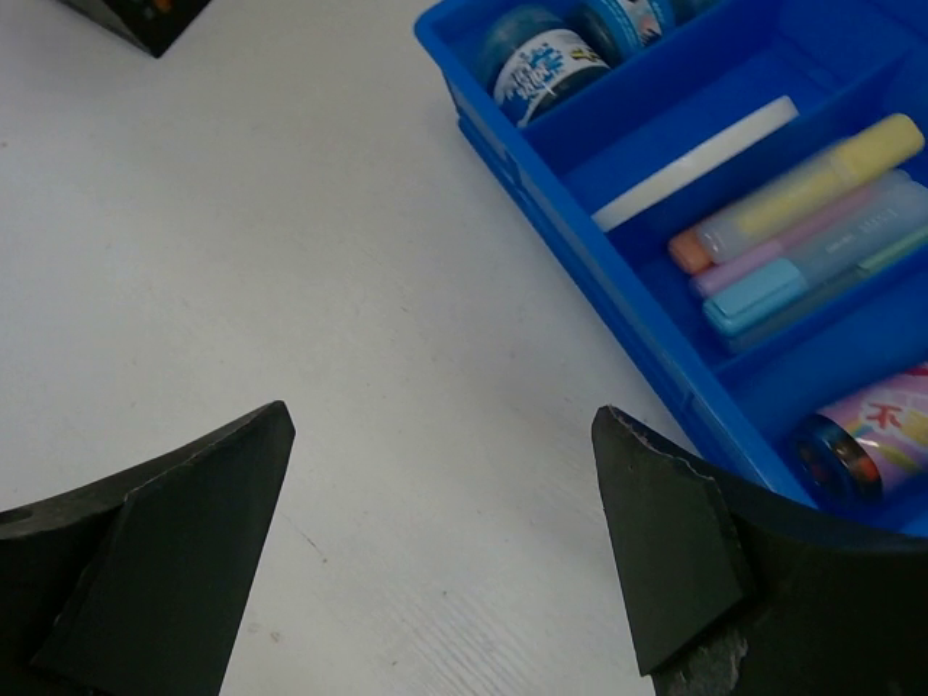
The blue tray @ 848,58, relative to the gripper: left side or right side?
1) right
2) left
1
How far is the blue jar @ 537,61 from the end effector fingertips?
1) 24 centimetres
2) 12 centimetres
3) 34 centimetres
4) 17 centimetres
1
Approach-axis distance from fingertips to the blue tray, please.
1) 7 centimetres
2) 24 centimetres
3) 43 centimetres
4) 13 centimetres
2
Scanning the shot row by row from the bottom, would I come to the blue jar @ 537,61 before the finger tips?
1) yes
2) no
2
